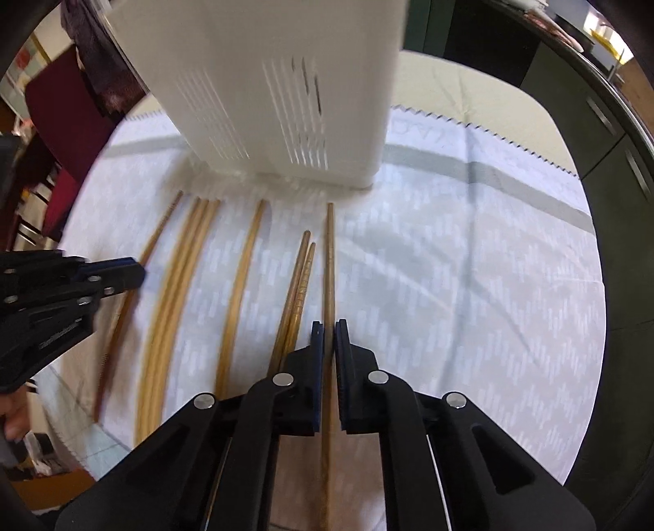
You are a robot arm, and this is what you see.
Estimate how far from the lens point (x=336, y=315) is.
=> Close to 13.9 cm.
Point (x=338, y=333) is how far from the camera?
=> 11.2 cm from the camera.
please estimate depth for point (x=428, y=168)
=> About 16.2 cm from the camera.
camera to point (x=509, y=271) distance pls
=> Roughly 13.6 cm from the viewpoint.
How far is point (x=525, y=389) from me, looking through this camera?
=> It's roughly 11.3 cm from the lens.
